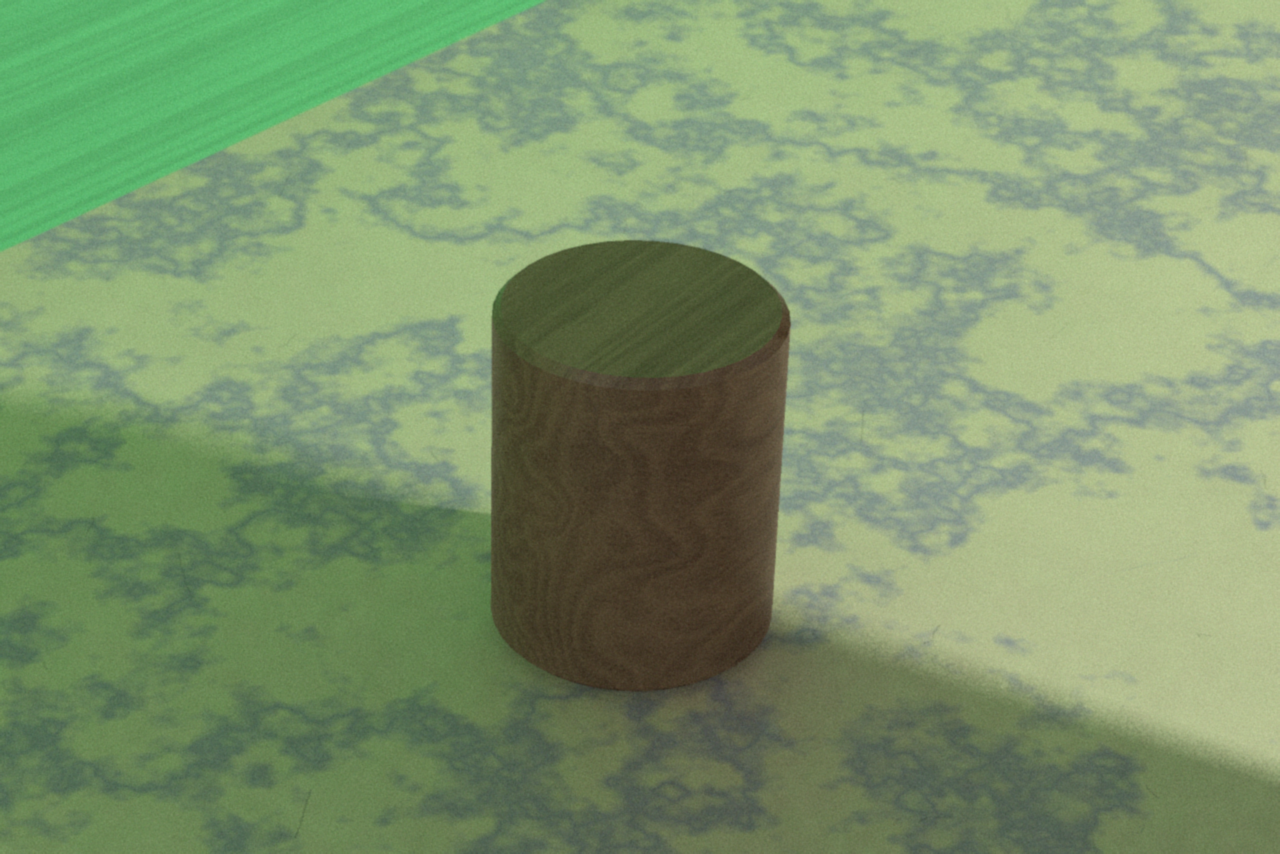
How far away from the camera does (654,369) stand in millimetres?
451

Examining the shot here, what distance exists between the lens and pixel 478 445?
544 mm

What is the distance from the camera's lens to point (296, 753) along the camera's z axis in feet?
1.523

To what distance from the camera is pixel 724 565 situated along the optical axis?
0.472 metres

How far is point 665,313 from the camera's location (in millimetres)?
467

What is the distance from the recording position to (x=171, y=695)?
0.476m

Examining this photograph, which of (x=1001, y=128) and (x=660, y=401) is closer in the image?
(x=660, y=401)

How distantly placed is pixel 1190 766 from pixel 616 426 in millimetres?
108

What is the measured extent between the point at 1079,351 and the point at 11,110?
0.722 ft

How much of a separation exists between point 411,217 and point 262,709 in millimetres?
173

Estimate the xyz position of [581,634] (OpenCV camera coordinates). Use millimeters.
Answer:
(-9, 34, 475)

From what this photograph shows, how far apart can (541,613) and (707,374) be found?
5.3 cm

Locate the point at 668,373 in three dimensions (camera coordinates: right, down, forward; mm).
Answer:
(4, -8, 451)

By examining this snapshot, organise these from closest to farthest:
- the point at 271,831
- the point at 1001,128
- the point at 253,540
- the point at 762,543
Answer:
the point at 271,831 → the point at 762,543 → the point at 253,540 → the point at 1001,128

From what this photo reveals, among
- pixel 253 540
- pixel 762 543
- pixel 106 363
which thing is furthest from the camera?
pixel 106 363

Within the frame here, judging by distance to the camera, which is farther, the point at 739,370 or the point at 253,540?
the point at 253,540

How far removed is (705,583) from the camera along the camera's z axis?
471 mm

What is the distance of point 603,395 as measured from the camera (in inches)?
17.72

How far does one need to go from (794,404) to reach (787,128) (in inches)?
4.78

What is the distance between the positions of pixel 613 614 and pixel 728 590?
0.019 meters

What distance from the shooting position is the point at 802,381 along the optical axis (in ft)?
1.862

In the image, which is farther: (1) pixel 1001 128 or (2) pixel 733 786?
(1) pixel 1001 128

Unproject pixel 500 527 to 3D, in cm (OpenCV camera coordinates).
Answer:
(-2.3, 1.6, 47.9)
